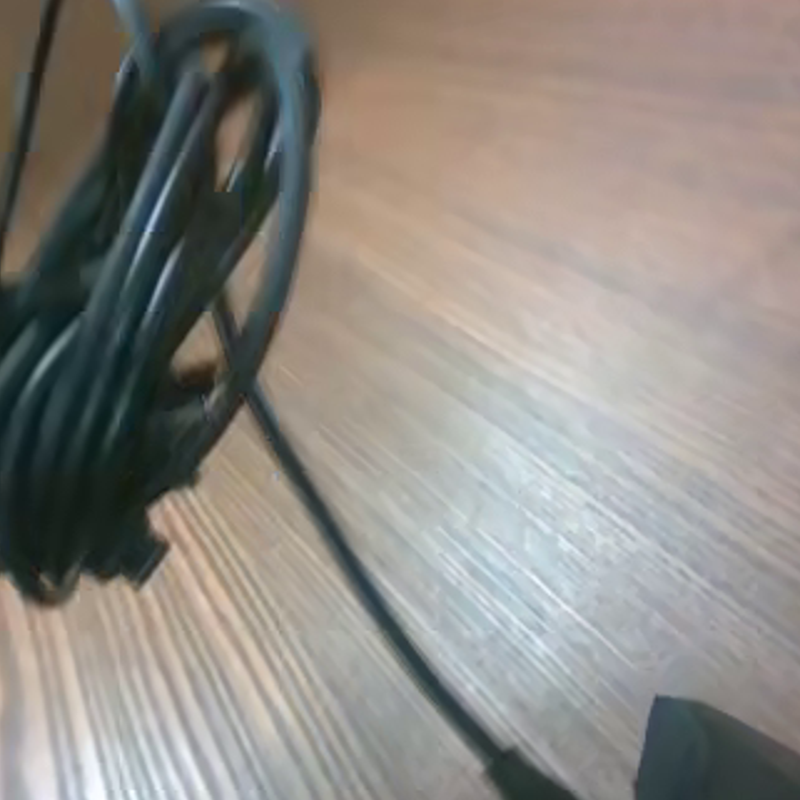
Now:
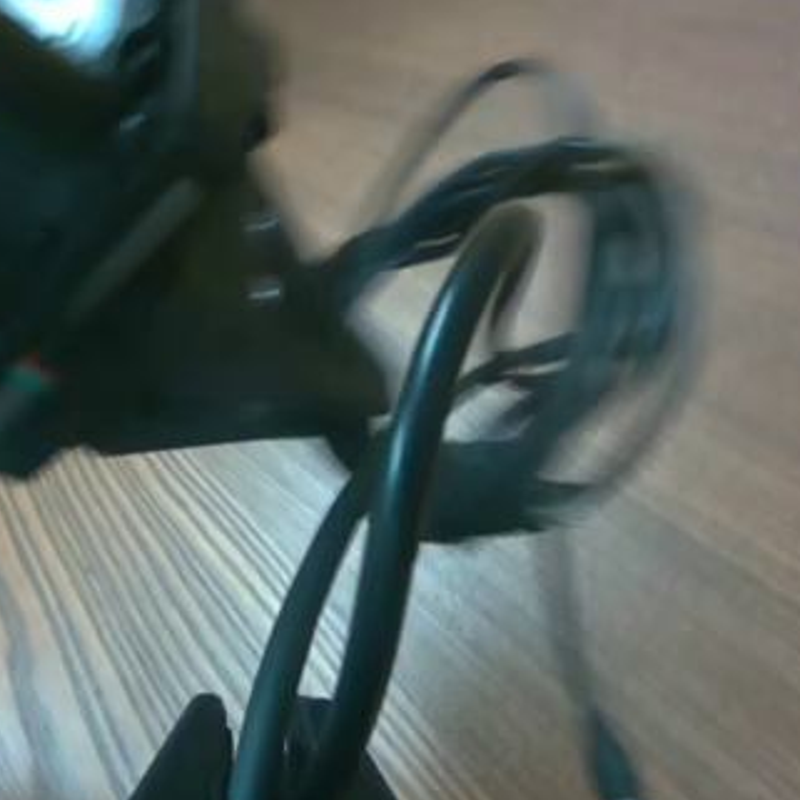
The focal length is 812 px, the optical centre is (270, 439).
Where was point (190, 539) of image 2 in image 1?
[187, 591]
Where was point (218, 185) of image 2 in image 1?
moved
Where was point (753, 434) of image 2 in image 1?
out of view
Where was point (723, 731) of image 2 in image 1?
out of view
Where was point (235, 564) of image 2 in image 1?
[229, 624]
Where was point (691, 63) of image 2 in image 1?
out of view
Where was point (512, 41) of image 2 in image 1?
out of view
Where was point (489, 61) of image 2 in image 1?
out of view
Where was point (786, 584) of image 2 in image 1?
out of view
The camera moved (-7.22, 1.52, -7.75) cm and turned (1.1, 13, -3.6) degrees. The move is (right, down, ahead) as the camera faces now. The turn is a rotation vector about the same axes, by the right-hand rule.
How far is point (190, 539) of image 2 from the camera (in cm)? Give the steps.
In image 1: (187, 591)
Lens distortion: small
Without the rotation = (187, 591) rotated by (-1.1, -13, 3.6) degrees = (-18, 604)
Disparity in x = -18 − 190 = -208 px
Pixels from centre = -18 − 270 = -288 px
Depth = (focal length × move right − pixels from centre × move ahead) / disparity = (812 × (-7.22) − (-288) × (-7.75)) / (-208) = (-5862.64 − 2232) / (-208) = -8094.64 / (-208) = 38.9 cm
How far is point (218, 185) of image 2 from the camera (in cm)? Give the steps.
In image 1: it moved, so can't triangulate
Depth ≈ 12.8 cm
